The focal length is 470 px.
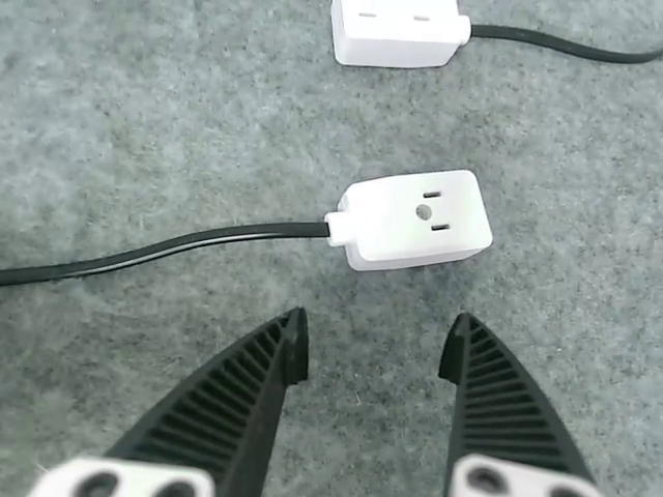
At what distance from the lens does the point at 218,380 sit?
100mm

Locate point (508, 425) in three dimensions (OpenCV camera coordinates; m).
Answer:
(0.031, 0.033, 0.088)

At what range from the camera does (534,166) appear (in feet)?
0.658

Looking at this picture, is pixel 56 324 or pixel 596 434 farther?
pixel 596 434

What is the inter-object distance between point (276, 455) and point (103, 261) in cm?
8.5

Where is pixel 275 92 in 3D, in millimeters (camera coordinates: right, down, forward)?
(-26, -62, 186)

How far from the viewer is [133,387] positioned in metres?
0.148

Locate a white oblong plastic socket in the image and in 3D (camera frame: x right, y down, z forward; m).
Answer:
[399,31], at (0.023, -0.085, 0.183)

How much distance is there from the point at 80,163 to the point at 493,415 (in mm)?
153

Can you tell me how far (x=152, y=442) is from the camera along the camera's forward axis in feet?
0.267

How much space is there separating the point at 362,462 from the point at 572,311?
0.331 feet

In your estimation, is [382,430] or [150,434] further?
[382,430]

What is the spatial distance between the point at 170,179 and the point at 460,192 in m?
0.104

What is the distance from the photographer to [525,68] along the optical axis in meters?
0.214

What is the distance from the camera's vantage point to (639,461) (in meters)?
0.174

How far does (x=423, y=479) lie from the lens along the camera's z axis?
157mm

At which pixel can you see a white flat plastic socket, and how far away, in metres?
(414, 220), 0.159 metres

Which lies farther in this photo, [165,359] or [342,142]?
[342,142]

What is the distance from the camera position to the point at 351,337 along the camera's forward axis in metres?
0.165
